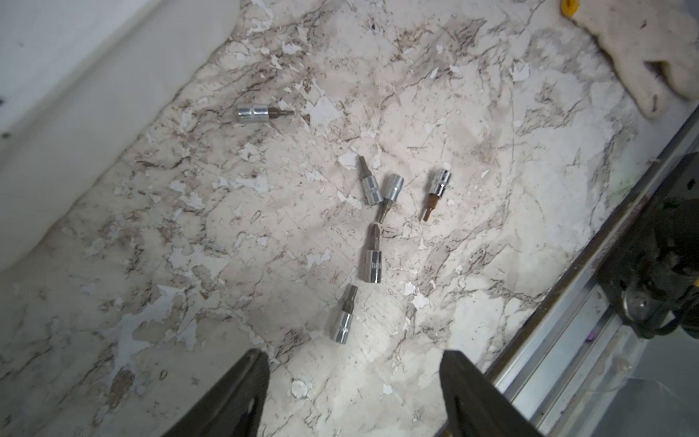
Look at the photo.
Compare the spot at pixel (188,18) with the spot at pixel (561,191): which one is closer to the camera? the spot at pixel (188,18)
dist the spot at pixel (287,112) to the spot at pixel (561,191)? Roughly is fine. 24 cm
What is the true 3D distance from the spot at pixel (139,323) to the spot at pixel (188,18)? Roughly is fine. 15 cm
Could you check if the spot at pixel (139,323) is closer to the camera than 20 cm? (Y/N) Y
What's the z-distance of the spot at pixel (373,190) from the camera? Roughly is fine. 17 cm
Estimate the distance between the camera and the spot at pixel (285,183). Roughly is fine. 16 cm
